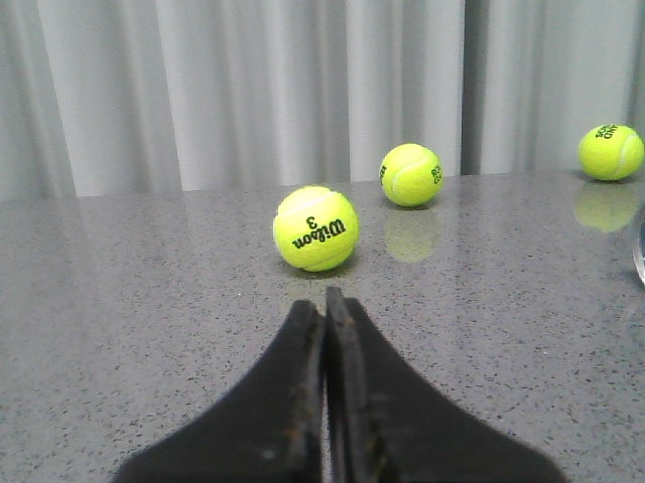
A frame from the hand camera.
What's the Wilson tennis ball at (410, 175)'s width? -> 6.4 cm.
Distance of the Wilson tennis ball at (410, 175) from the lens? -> 51.0 cm.
